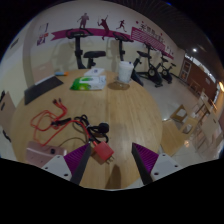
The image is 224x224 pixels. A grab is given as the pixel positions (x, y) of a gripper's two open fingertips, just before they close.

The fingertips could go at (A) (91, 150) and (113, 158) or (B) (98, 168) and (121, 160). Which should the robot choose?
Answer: A

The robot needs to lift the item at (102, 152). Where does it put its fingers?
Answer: [[95, 159], [111, 146]]

